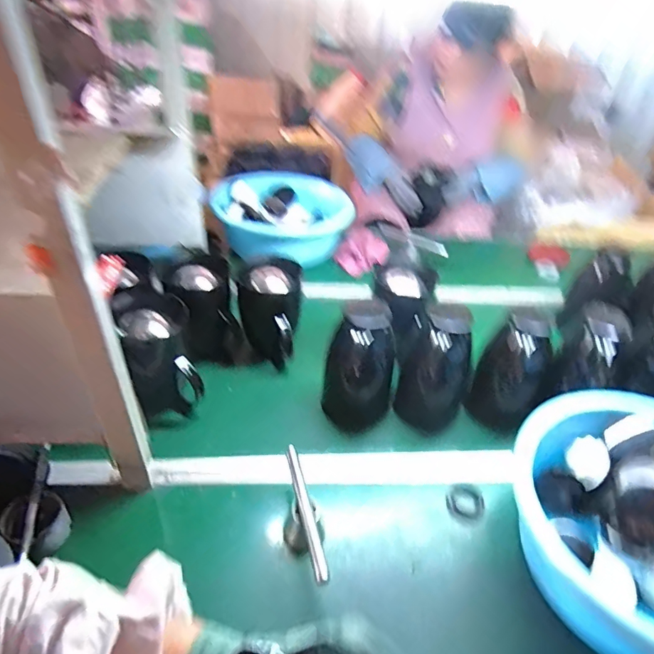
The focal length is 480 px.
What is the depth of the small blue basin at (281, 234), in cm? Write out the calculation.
Opposite edges: (207, 201), (354, 219)
True span ~ 37.2 cm
Span in the image = sqrt((354 - 207)**2 + (219 - 201)**2) = 148 px
Distance from the camera = focal length * true span / span in the image = 480 * 37.2 / 148 = 120.6 cm
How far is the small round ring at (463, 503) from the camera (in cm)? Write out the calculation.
Opposite edges: (445, 503), (484, 503)
True span ~ 5.9 cm
Span in the image = 484 - 445 = 39 px
Distance from the camera = focal length * true span / span in the image = 480 * 5.9 / 39 = 72.6 cm
